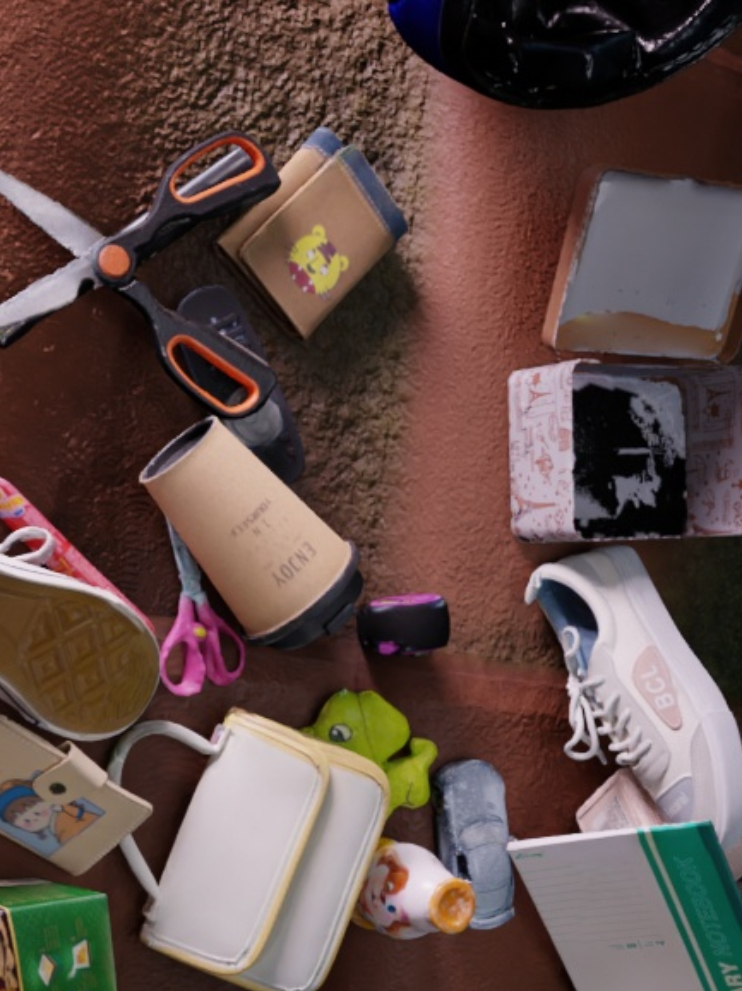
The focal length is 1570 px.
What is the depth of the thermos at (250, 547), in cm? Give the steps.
Edges: (190, 426), (331, 634)
Real size across the view ≈ 15.7 cm
Size in pixels = √((331 − 190)² + (634 − 426)²) = 251 px
Distance = focal length × real size / size in pixels = 1570 × 15.7 / 251 = 98.2 cm
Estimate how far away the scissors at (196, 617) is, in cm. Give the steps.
Edges: (180, 538), (169, 691)
Real size across the view ≈ 9.9 cm
Size in pixels = √((180 − 169)² + (691 − 538)²) = 153 px
Distance = focal length × real size / size in pixels = 1570 × 9.9 / 153 = 101.6 cm
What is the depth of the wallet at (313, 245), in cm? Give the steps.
Edges: (372, 168), (259, 288)
Real size across the view ≈ 10.8 cm
Size in pixels = √((372 − 259)² + (288 − 168)²) = 165 px
Distance = focal length × real size / size in pixels = 1570 × 10.8 / 165 = 102.8 cm
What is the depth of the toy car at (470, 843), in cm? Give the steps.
Edges: (467, 758), (481, 930)
Real size across the view ≈ 12.2 cm
Size in pixels = √((481 − 467)² + (930 − 758)²) = 173 px
Distance = focal length × real size / size in pixels = 1570 × 12.2 / 173 = 110.7 cm
